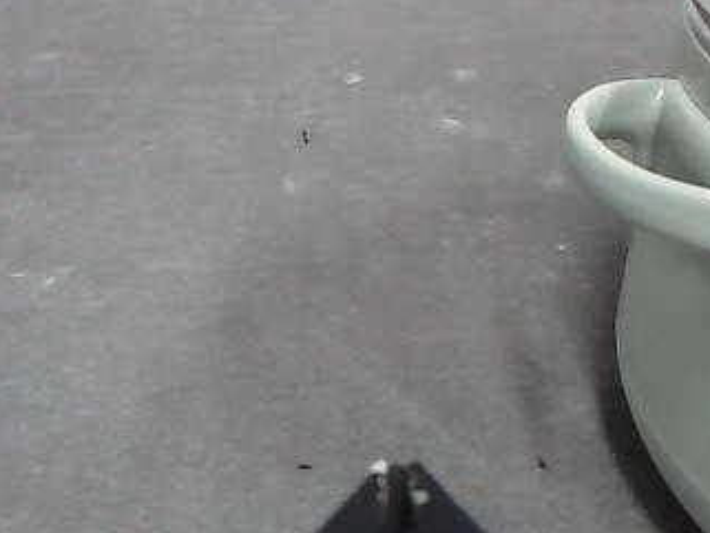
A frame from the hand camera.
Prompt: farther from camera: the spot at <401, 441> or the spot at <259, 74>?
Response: The spot at <259, 74>

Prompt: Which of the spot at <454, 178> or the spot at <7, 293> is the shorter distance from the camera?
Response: The spot at <7, 293>

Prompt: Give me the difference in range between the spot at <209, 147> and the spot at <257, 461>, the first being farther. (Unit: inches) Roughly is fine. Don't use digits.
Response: Eight inches

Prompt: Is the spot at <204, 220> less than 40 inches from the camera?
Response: Yes

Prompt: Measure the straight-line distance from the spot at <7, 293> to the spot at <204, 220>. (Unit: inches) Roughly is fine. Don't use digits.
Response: Four inches

